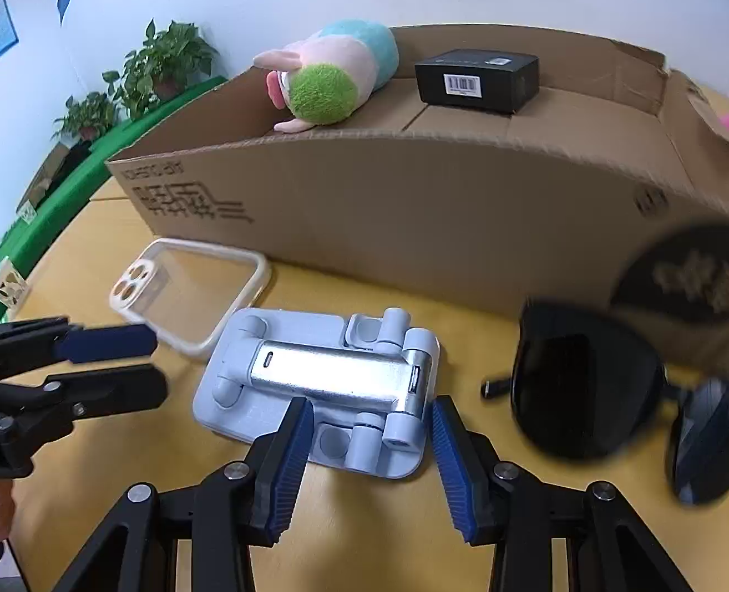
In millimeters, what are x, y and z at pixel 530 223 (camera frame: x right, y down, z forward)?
(52, -23, 97)

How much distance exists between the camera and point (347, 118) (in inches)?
12.14

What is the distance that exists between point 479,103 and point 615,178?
24.5 centimetres

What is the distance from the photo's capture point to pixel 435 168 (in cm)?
9.8

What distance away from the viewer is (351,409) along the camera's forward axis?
0.117 meters

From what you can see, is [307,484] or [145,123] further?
[145,123]

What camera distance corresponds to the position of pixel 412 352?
0.118 m

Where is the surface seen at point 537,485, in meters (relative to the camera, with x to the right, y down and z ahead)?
(0.040, 0.043, 0.062)

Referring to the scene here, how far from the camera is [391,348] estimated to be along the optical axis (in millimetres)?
123

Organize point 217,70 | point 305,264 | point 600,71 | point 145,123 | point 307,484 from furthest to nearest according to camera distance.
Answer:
1. point 217,70
2. point 145,123
3. point 600,71
4. point 305,264
5. point 307,484

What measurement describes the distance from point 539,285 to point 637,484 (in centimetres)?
9.0

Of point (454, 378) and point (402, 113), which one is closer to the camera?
point (454, 378)

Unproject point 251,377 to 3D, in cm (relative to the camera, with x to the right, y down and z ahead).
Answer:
(-4.5, 3.2, 12.8)

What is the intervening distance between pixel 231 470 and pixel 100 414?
66 millimetres

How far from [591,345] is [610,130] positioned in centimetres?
25.3

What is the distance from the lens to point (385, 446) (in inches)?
4.37

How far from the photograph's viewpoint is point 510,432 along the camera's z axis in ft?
0.371

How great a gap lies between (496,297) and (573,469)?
77 mm

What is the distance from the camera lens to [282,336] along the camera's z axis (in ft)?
0.473

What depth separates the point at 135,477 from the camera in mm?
131

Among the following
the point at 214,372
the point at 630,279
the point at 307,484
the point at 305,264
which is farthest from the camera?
the point at 305,264

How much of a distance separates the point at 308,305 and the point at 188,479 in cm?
10.6
